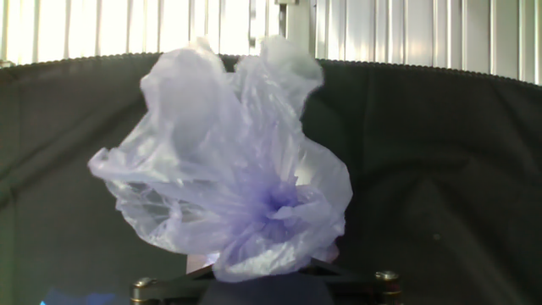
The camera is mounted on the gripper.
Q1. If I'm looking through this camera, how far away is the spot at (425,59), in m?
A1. 0.512 m

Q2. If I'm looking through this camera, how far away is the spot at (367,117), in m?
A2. 0.502 m

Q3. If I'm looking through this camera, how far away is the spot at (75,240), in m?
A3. 0.488 m

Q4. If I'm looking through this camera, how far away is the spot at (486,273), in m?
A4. 0.499 m

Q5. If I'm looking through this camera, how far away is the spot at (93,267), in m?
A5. 0.488 m

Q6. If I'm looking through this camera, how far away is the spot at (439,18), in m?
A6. 0.514 m

